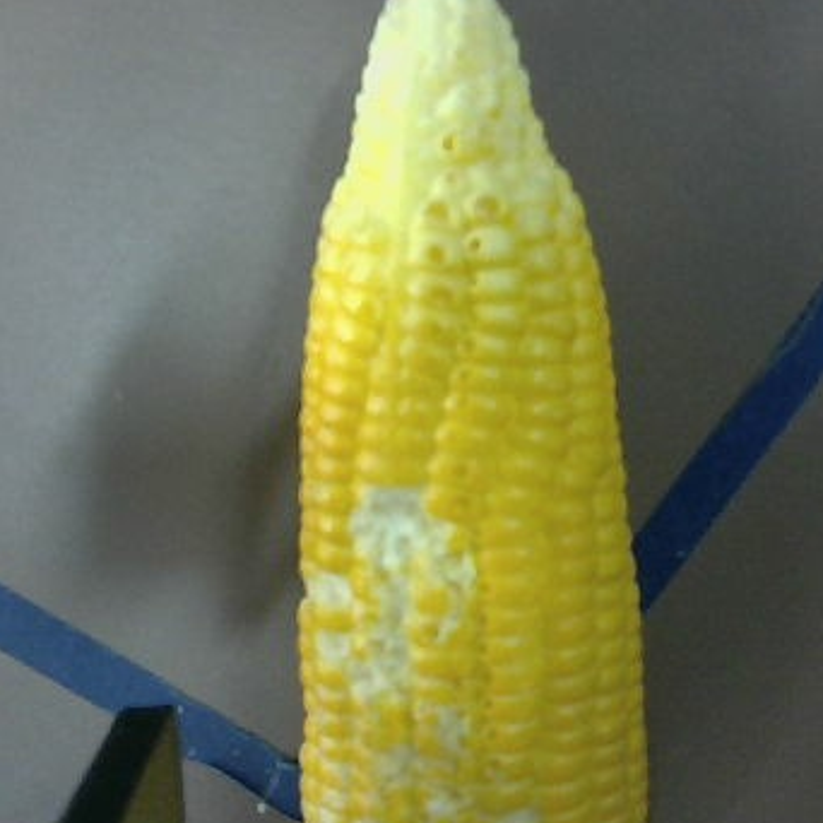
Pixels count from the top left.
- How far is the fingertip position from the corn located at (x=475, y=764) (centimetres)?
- The corn located at (x=475, y=764) is 1.7 centimetres away.
